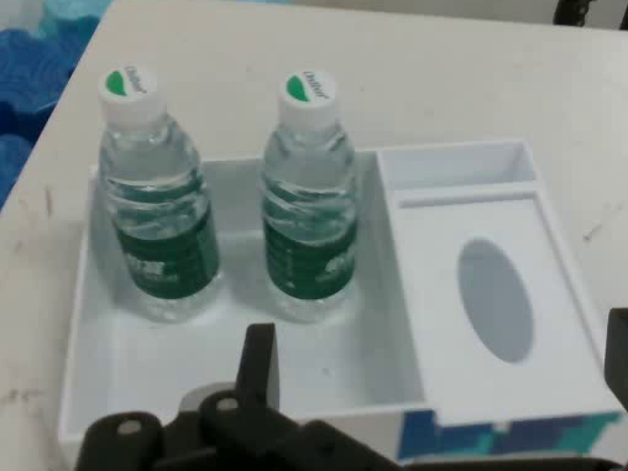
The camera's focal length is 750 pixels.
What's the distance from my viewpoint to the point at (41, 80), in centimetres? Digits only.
72.6

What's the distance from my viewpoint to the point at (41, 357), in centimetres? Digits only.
49.8

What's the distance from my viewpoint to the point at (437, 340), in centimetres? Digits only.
41.8

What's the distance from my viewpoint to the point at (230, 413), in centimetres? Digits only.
13.3

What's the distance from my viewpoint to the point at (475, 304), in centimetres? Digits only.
45.6

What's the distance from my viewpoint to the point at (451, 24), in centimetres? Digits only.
73.8

